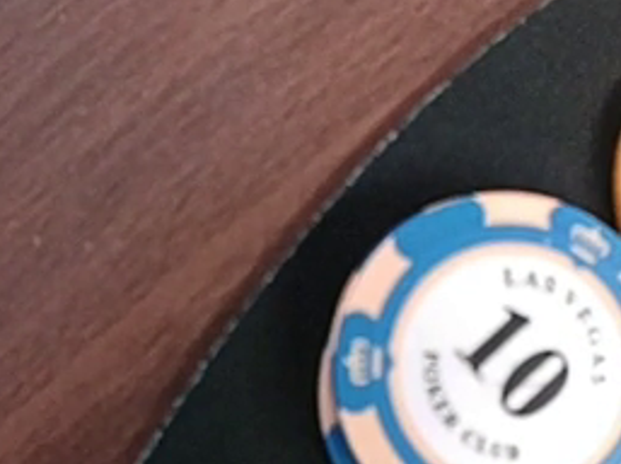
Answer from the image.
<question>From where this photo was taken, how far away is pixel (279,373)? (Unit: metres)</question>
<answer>about 0.096 metres</answer>
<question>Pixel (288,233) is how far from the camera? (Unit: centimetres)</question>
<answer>about 10.3 centimetres</answer>
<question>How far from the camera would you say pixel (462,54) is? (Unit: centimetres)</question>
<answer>about 10.9 centimetres</answer>
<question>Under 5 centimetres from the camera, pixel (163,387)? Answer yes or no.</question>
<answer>no</answer>
